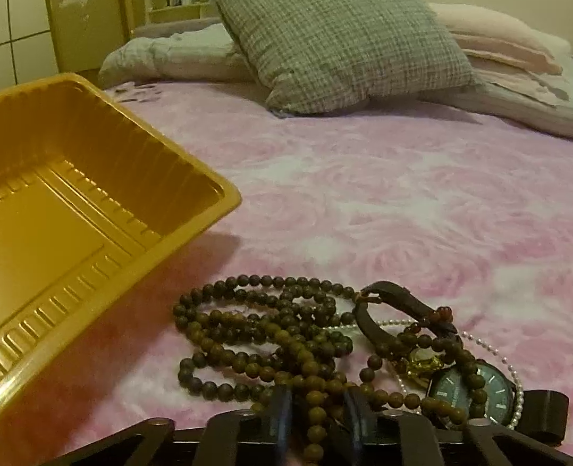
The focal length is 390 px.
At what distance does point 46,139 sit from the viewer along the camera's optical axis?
30.8 cm

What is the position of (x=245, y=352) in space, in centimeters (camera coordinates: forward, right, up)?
(21.7, -2.4, -6.7)

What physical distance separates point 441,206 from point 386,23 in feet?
1.40

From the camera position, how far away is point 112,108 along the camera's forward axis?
0.30 meters

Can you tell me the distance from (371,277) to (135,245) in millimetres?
181

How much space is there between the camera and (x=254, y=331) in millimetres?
223

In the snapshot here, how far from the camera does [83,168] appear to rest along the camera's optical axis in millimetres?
318

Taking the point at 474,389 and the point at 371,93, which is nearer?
the point at 474,389

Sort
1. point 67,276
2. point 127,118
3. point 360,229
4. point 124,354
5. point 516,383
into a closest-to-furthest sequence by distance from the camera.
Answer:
point 516,383 < point 124,354 < point 67,276 < point 127,118 < point 360,229

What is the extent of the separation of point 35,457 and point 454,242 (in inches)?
13.55

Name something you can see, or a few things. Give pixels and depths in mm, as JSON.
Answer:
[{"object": "wristwatch", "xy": [470, 393], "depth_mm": 170}, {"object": "grey checked cushion", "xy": [345, 28], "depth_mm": 629}]

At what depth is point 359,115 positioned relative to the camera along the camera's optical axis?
660mm

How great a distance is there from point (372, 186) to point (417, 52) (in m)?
0.38

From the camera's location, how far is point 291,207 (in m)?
0.37

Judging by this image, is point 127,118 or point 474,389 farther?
point 127,118

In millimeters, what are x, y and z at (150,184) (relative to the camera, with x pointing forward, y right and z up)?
(305, -109, 41)

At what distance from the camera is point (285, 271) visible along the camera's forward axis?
28.6cm

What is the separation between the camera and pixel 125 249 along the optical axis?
0.942 ft
